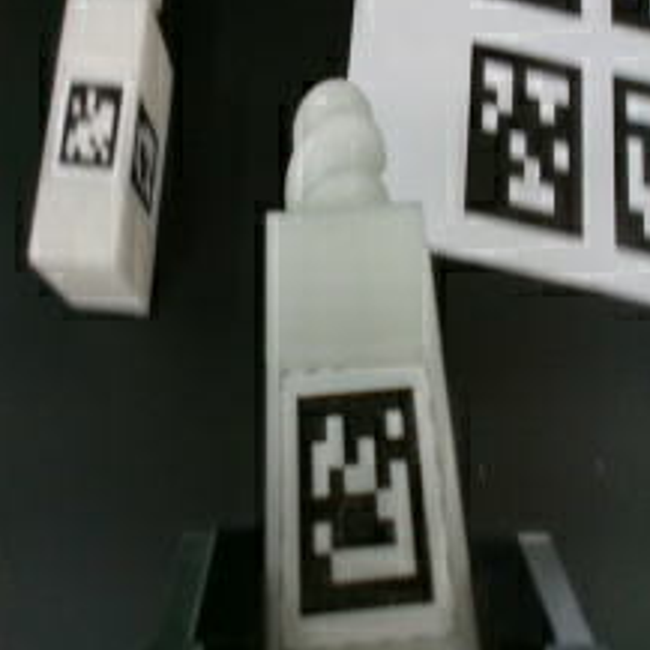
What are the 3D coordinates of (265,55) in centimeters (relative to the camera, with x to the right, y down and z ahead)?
(-2.6, -6.7, 20.9)

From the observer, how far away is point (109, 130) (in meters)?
0.169

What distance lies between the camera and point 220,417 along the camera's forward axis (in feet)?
0.603

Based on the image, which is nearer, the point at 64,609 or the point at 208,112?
the point at 64,609

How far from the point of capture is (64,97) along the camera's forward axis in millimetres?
171

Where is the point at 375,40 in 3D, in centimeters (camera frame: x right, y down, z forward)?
(2.3, -7.1, 21.0)

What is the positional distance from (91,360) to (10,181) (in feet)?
0.195

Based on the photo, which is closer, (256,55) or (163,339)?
(163,339)

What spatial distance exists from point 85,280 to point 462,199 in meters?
0.147

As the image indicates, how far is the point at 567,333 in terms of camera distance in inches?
7.40

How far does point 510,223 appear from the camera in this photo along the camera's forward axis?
0.642 feet

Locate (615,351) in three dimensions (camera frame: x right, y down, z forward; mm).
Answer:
(115, 6, 187)

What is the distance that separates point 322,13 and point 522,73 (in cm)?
9.0

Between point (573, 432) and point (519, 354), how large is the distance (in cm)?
2.5

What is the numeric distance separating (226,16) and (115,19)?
0.168ft

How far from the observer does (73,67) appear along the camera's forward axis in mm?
173

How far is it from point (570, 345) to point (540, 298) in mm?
15

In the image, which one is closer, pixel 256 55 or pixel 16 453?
pixel 16 453

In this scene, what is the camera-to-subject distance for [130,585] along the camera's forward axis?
174 mm

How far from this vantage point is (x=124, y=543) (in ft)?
0.580

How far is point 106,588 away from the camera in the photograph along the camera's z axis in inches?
6.87
